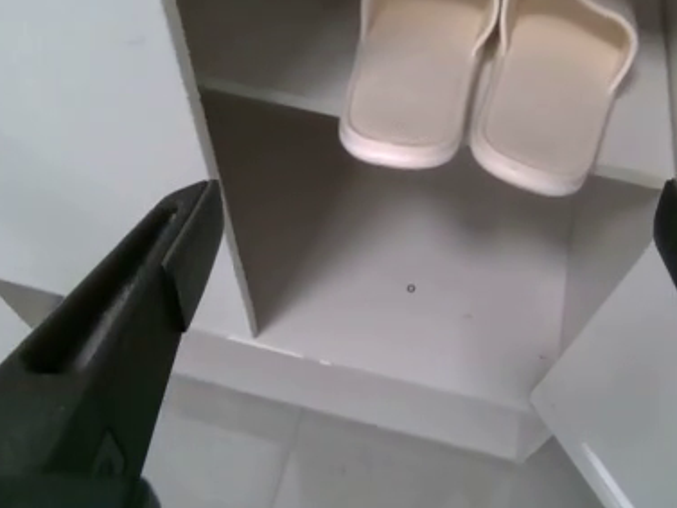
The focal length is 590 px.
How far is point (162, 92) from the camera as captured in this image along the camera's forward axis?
30.3 cm

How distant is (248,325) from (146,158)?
19.1 centimetres

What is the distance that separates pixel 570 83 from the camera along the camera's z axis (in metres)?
0.35

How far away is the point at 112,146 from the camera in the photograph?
1.153ft

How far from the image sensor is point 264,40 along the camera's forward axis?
15.57 inches

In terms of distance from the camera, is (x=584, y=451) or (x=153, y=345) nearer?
(x=153, y=345)

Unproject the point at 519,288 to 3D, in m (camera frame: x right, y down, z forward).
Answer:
(0.167, 0.031, 0.531)

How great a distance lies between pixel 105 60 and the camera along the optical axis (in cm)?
29.6

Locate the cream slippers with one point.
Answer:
(485, 78)

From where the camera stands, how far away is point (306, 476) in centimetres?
61.1

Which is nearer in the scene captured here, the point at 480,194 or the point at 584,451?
the point at 584,451

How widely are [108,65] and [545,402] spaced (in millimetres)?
375

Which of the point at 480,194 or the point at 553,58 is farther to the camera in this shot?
the point at 480,194

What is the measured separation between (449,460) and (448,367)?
163 millimetres

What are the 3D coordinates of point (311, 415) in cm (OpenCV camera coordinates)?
(-2.7, 17.2, 64.3)

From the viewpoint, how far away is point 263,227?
57.8 centimetres

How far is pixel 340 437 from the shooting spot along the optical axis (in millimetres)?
629
